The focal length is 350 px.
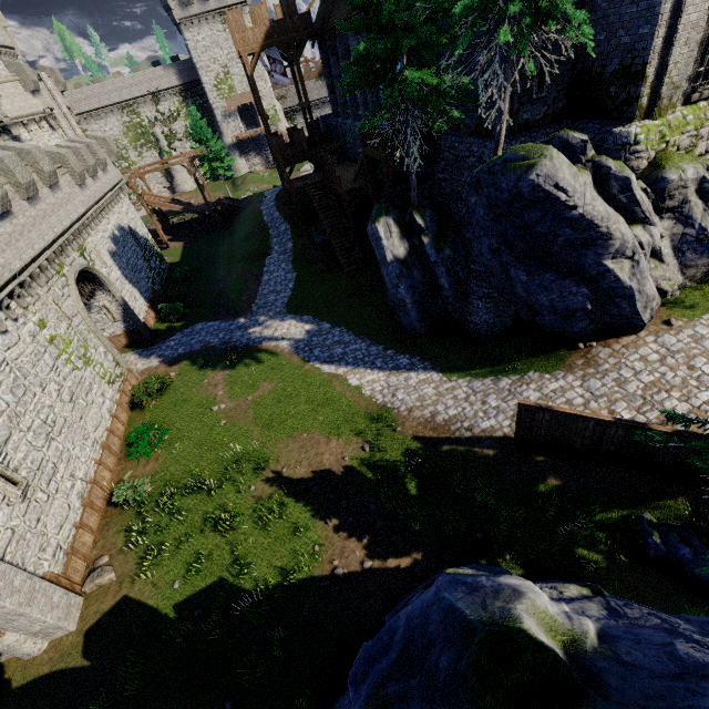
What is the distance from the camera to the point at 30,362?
567 inches

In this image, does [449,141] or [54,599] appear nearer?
[54,599]

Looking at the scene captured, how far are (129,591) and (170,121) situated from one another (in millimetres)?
66384

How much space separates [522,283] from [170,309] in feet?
79.2

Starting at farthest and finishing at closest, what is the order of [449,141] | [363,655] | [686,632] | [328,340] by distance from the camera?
[328,340] → [449,141] → [363,655] → [686,632]

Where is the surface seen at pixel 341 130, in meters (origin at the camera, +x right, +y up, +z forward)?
(-1.15, 20.23, 31.97)

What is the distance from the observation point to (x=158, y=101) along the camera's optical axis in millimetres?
54406

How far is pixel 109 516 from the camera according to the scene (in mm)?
14672

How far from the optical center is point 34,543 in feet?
38.6

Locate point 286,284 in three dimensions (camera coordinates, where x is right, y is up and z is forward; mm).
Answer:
(-5087, 5252, 26469)

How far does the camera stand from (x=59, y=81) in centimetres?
3497

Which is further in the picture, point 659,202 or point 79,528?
point 79,528

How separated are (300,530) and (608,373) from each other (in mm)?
11936

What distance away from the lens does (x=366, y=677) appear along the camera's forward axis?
695 cm

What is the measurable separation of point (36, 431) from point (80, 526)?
13.1 feet

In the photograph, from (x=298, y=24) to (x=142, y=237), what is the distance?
21424mm

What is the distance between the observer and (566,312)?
1259cm

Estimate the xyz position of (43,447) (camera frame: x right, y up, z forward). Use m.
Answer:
(-11.85, -3.53, 13.52)

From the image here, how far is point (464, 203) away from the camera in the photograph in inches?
663

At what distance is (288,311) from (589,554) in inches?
784

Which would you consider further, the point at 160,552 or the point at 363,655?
the point at 160,552

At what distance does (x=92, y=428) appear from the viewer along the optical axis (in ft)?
54.2

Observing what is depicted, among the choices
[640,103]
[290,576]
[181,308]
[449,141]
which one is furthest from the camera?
[181,308]
